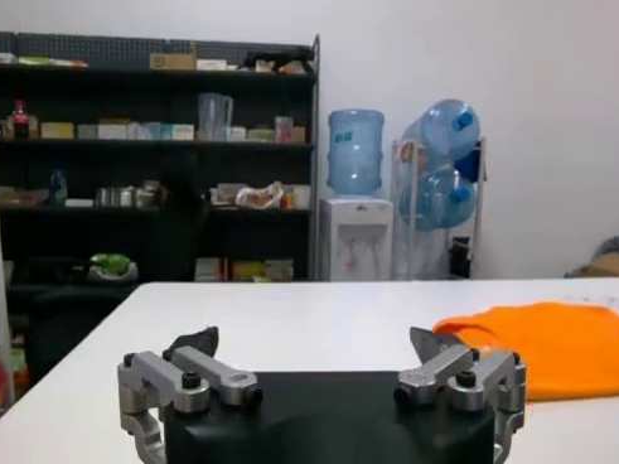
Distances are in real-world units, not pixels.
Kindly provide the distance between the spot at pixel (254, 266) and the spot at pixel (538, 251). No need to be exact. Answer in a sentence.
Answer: As the crow flies, the spot at pixel (254, 266) to the spot at pixel (538, 251) is 1.7 metres.
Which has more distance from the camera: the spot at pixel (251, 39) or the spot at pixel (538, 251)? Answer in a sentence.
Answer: Comparing the spot at pixel (251, 39) and the spot at pixel (538, 251), the more distant object is the spot at pixel (538, 251).
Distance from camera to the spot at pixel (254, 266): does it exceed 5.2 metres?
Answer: Nope
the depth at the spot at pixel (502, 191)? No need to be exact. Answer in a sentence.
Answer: The spot at pixel (502, 191) appears at a camera distance of 2.4 metres.
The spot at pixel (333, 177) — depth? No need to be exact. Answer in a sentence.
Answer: Relative to the camera, the spot at pixel (333, 177) sits at a depth of 2.0 metres.
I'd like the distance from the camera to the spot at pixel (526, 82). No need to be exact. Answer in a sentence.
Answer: In this image, the depth of the spot at pixel (526, 82) is roughly 2.3 metres.
